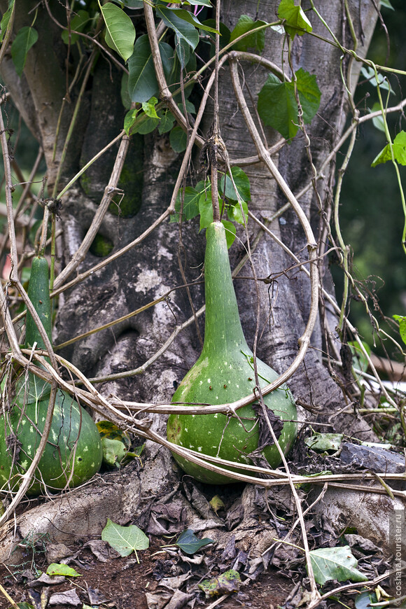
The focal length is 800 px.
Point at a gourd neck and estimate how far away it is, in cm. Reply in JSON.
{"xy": [220, 296], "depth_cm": 128.4}
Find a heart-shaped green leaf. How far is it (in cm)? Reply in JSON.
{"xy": [124, 537], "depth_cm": 118.7}
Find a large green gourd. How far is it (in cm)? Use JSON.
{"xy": [226, 379], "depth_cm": 124.2}
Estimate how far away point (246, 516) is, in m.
1.19
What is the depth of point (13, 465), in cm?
119.3
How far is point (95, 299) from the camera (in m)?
1.57
